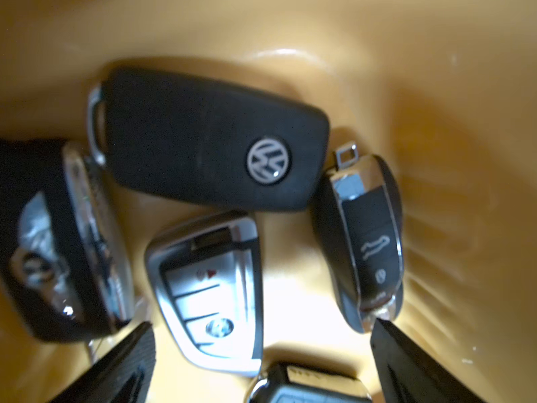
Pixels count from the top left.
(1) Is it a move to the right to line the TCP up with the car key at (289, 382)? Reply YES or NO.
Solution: YES
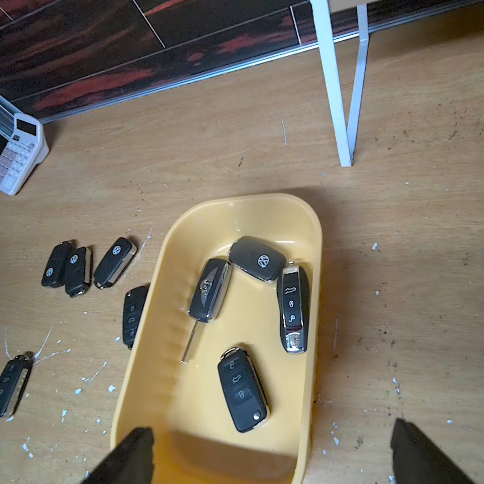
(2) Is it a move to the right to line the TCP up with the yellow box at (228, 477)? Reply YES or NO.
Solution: NO
